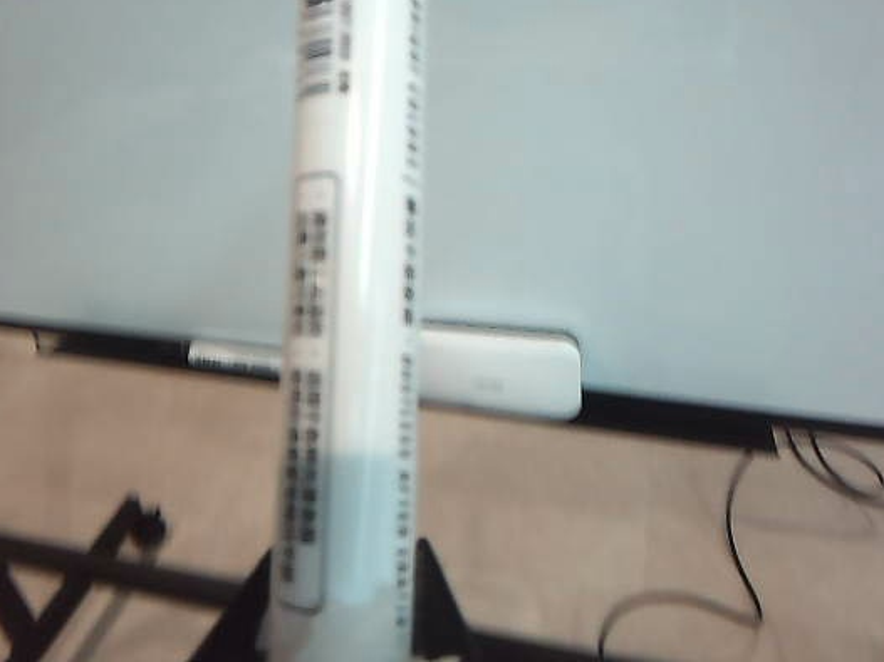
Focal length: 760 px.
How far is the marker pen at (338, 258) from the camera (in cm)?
7.7
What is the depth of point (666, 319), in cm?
50.6
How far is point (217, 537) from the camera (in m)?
1.323
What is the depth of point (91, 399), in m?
1.660
